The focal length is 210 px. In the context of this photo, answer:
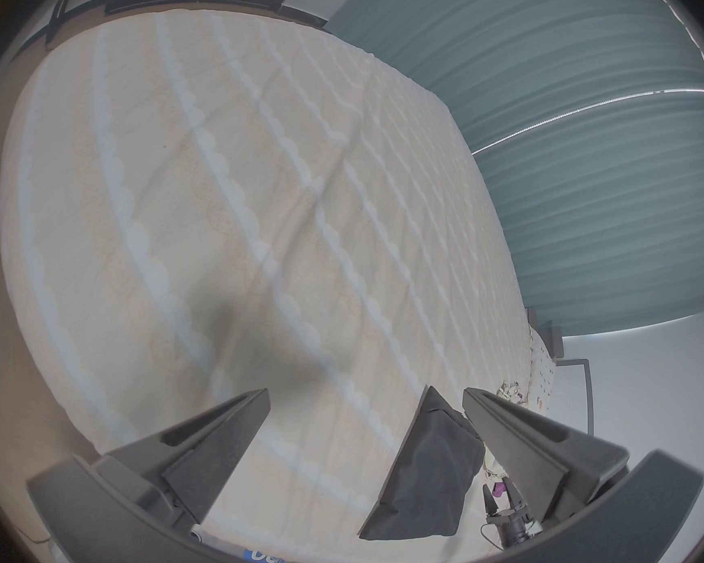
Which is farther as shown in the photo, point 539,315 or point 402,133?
point 539,315

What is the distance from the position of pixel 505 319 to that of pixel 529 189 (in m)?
1.026

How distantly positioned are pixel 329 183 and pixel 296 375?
0.185 m

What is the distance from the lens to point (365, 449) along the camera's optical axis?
0.567 ft

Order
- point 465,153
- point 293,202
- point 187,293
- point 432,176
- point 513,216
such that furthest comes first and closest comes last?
point 513,216
point 465,153
point 432,176
point 293,202
point 187,293

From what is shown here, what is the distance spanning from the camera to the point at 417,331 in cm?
26.4

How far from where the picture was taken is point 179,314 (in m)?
0.108

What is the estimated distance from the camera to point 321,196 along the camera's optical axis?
0.199 meters

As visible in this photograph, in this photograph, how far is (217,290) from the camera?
126mm

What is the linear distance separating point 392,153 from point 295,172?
207 millimetres

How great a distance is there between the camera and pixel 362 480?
16.0 centimetres

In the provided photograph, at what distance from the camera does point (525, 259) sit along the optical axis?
1269mm

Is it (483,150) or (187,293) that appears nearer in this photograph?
(187,293)

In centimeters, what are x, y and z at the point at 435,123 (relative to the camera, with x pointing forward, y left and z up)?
(57.9, -27.2, 53.6)

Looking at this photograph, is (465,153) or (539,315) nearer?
(465,153)

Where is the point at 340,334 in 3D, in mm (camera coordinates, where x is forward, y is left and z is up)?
(186, 10, -47)

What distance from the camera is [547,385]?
954 mm

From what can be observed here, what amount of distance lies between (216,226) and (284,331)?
3.58 inches

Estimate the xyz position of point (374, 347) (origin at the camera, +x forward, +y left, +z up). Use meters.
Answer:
(0.209, -0.023, -0.067)

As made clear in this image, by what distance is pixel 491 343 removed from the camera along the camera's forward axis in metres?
0.484

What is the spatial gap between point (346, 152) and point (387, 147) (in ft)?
0.385

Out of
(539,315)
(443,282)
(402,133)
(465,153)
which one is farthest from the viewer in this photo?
(539,315)

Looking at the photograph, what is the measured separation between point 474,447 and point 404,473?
0.204 metres
